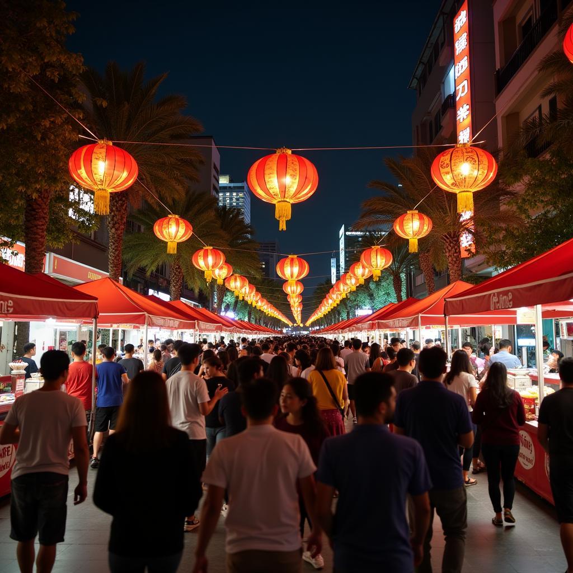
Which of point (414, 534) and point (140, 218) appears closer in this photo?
point (414, 534)

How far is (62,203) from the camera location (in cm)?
1680

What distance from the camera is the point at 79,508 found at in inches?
267

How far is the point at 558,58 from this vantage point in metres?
12.2

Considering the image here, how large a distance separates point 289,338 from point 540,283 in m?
36.2

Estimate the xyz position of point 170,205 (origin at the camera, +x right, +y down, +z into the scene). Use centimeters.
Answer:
(-583, -406, 2714)

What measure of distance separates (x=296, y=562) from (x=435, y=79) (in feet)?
139

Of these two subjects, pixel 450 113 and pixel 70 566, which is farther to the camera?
pixel 450 113

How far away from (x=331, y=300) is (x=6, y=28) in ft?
108

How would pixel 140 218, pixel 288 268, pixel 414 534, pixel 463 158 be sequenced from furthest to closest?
pixel 140 218 > pixel 288 268 > pixel 463 158 > pixel 414 534

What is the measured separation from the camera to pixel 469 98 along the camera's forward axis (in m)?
28.5

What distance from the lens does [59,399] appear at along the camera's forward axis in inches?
166

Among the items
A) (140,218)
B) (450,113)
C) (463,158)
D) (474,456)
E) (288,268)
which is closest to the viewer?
(474,456)

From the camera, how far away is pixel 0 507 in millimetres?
6746

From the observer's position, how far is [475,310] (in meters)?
9.02

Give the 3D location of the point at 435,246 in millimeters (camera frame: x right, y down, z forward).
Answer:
(6900, -1858, 25094)

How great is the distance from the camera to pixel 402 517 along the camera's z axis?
2.76 meters

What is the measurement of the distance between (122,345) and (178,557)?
2853 cm

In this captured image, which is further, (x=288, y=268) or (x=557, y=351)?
(x=288, y=268)

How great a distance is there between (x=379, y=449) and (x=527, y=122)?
46.5ft

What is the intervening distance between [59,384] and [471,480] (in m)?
6.26

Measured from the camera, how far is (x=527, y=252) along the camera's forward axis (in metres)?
13.8

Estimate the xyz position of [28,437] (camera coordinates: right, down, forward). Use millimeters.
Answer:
(-1981, 1161, 4145)
